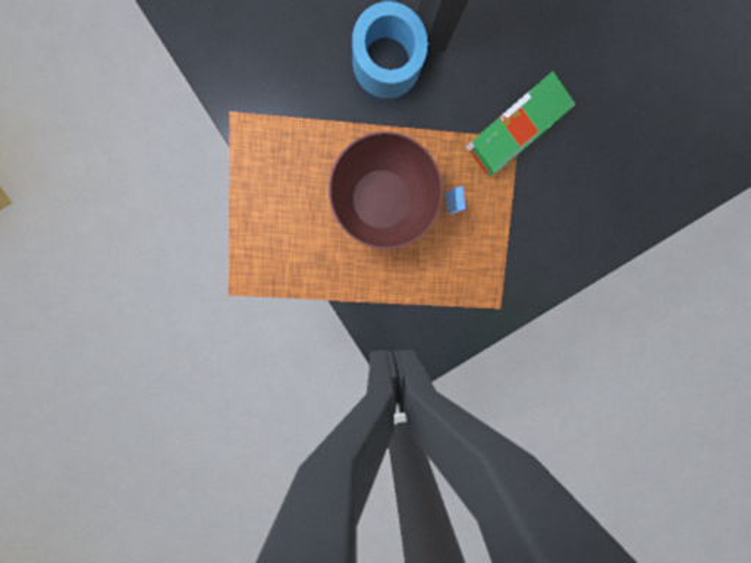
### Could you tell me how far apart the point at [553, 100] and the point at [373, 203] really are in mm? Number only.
338

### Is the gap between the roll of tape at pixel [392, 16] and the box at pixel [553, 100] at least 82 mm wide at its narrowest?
Yes

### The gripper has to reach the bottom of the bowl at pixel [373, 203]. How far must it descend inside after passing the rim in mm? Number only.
74

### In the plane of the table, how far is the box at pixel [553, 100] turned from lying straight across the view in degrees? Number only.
41

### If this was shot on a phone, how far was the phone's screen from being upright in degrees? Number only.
83

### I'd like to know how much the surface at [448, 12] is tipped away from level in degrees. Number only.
90

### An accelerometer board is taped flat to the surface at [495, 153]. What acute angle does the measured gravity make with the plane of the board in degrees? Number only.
90

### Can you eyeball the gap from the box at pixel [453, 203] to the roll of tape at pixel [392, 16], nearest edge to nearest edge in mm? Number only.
177

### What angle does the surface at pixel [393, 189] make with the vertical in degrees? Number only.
90

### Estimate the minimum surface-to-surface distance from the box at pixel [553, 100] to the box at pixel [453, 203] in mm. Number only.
66

